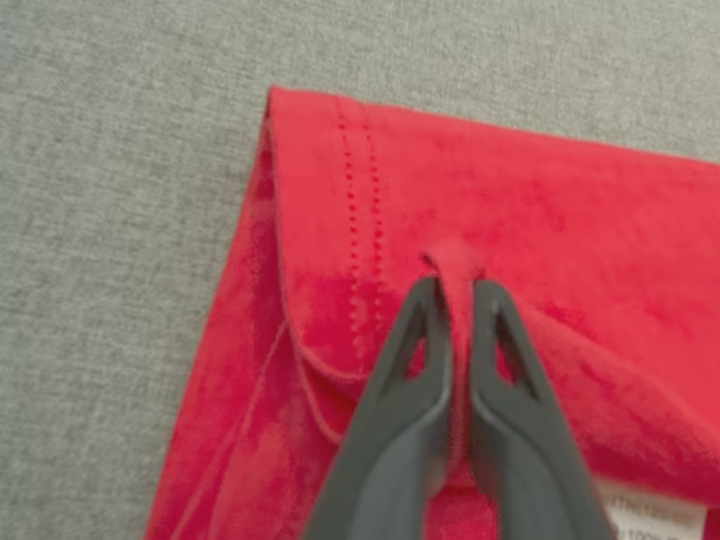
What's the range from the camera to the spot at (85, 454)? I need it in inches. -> ~4.2 in
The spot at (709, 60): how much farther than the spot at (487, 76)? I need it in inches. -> ~1.3 in
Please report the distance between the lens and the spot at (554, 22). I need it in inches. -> ~7.6 in
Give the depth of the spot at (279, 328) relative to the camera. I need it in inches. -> ~4.8 in
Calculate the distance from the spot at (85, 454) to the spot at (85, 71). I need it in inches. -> ~3.1 in
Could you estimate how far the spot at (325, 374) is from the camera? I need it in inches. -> ~4.4 in
